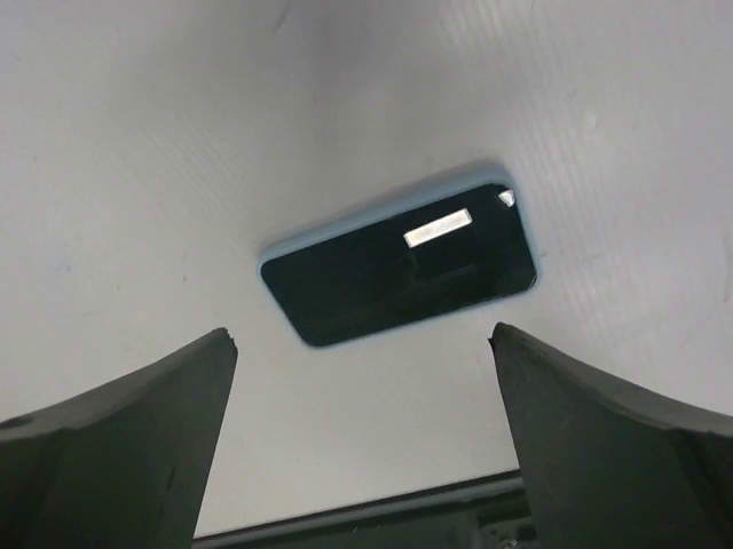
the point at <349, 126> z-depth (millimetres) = 215
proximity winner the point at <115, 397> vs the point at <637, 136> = point at <115, 397>
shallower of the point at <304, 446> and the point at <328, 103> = point at <328, 103>
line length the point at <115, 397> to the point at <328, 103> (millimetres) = 166
